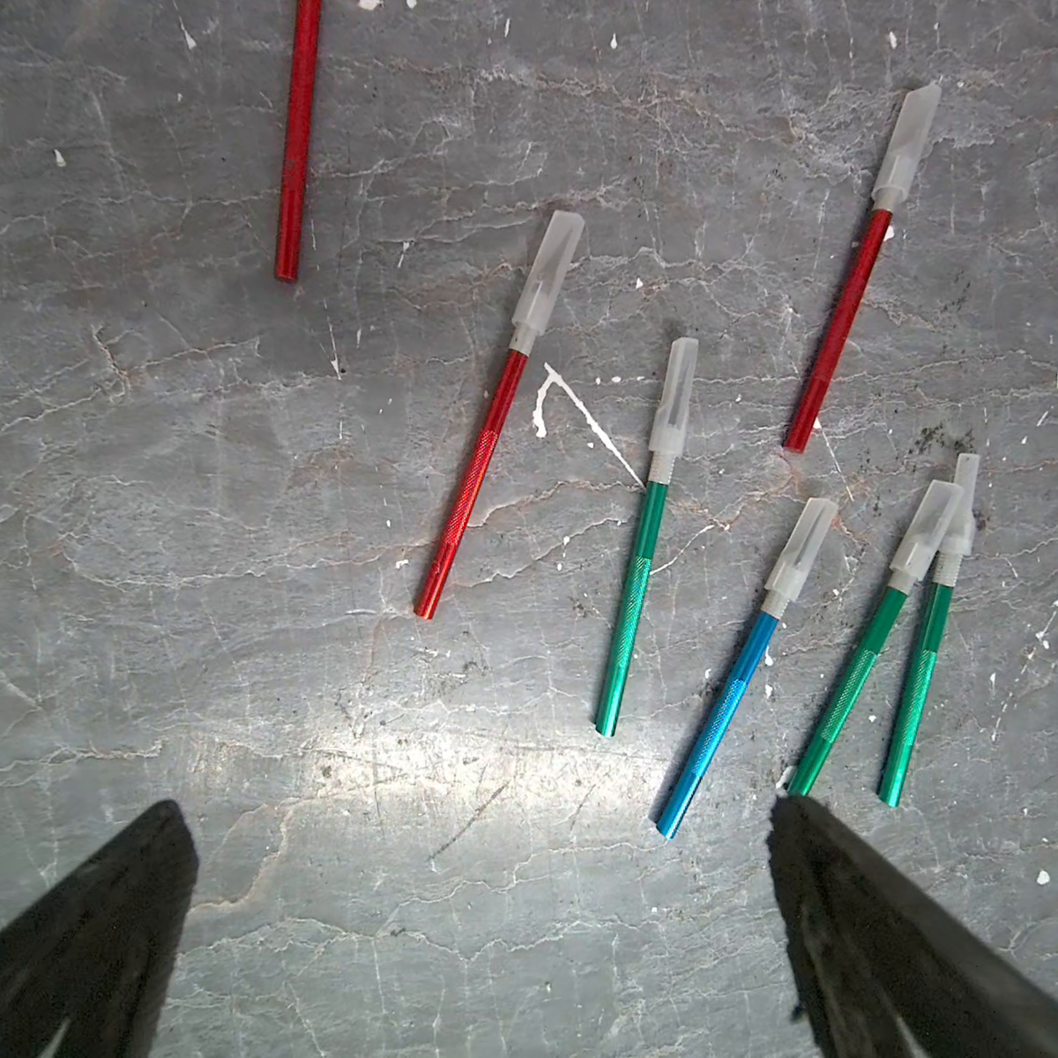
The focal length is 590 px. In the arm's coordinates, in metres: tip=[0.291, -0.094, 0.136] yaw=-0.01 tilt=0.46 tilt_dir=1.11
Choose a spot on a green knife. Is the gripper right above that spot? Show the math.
Green knife: pixel (674, 395)
Spot straight below the gripper: (413, 633)
Gap right in the image ≈ 0.095 m
Gap up in the image ≈ 0.081 m
Image right, in the arm's axes = (cos(yaw), sin(yaw)) = (cos(-0.01), sin(-0.01)) = (1.000, -0.010)
Image up, in the arm's axes = (-sin(yaw), cos(yaw)) = (0.010, 1.000)
Move = gap right * image right + gap up * image up = 0.095 * (1.000, -0.010) + 0.081 * (0.010, 1.000) = (0.096, 0.080) m
Goal = tip + move = (0.291, -0.094) + (0.096, 0.080) = (0.387, -0.014) m
Distance to move = sqrt(0.096^2 + 0.080^2) = 0.125 m
Lined up (within 0.02 m)? 0.125 >= 0.02, so no
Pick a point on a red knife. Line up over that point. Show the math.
Red knife: pixel (547, 271)
Spot straight below the gripper: (413, 633)
Gap right in the image ≈ 0.047 m
Gap up in the image ≈ 0.120 m
Image right, in the arm's axes = (cos(yaw), sin(yaw)) = (cos(-0.01), sin(-0.01)) = (1.000, -0.010)
Image up, in the arm's axes = (-sin(yaw), cos(yaw)) = (0.010, 1.000)
Move = gap right * image right + gap up * image up = 0.047 * (1.000, -0.010) + 0.120 * (0.010, 1.000) = (0.048, 0.120) m
Goal = tip + move = (0.291, -0.094) + (0.048, 0.120) = (0.339, 0.026) m
Distance to move = sqrt(0.048^2 + 0.120^2) = 0.129 m
Lined up to begin with (within 0.02 m)? 0.129 >= 0.02, so no
